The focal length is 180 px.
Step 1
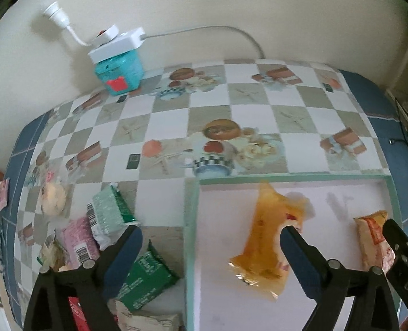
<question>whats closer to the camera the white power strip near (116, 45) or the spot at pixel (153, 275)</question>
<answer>The spot at pixel (153, 275)</answer>
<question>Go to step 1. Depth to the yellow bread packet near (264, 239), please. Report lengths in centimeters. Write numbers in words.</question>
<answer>Fourteen centimetres</answer>
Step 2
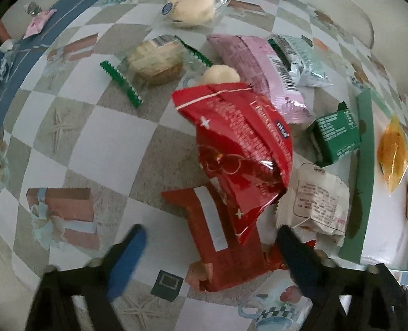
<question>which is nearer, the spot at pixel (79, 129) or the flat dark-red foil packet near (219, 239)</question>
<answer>The flat dark-red foil packet near (219, 239)</answer>
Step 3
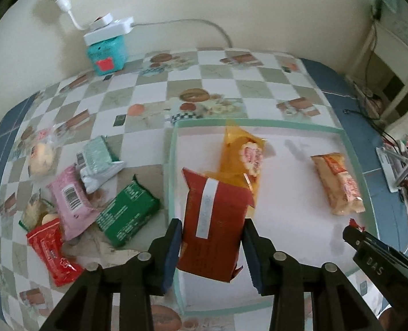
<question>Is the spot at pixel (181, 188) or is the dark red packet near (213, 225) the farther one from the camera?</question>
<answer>The spot at pixel (181, 188)</answer>
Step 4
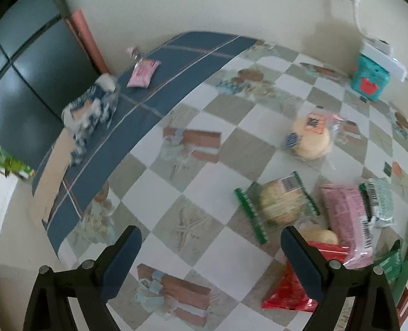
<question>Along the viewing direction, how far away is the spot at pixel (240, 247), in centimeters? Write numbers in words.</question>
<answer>Eighteen centimetres</answer>
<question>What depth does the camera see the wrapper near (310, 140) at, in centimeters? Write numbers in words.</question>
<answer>Eighteen centimetres</answer>
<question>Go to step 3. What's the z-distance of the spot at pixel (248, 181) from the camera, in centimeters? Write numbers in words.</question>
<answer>Seventeen centimetres</answer>
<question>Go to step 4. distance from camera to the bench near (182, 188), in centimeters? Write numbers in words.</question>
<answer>Twenty-two centimetres</answer>
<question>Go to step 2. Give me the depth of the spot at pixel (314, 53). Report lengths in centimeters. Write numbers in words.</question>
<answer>Fourteen centimetres</answer>
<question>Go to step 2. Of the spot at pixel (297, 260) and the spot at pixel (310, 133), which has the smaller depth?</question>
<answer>The spot at pixel (297, 260)</answer>
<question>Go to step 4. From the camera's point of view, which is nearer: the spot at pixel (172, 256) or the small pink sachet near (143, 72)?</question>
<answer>The spot at pixel (172, 256)</answer>
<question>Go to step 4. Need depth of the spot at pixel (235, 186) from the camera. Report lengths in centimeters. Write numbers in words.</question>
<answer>Twenty-one centimetres</answer>
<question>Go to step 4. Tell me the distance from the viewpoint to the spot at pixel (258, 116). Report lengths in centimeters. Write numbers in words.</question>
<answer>Twenty-six centimetres</answer>
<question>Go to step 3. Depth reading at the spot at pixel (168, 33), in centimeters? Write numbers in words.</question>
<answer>Thirty-five centimetres</answer>
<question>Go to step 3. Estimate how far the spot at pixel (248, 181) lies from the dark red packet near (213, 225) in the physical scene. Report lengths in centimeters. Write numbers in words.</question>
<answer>Nine centimetres</answer>
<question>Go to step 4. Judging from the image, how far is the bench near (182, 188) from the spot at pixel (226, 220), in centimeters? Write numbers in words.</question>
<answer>Seven centimetres</answer>
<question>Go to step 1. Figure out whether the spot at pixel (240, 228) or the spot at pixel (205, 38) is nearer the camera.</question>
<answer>The spot at pixel (240, 228)</answer>
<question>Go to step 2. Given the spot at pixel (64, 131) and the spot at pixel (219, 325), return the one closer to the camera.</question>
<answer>The spot at pixel (219, 325)</answer>
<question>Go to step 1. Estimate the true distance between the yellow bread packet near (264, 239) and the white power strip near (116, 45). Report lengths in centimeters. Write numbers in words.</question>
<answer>Thirty-seven centimetres</answer>
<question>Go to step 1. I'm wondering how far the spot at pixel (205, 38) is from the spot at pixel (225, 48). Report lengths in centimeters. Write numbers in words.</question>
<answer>Five centimetres</answer>
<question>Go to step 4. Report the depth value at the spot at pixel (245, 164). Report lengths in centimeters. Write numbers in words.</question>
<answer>Twenty-two centimetres</answer>
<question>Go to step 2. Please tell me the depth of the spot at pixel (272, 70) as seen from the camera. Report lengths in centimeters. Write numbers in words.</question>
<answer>Twelve centimetres</answer>
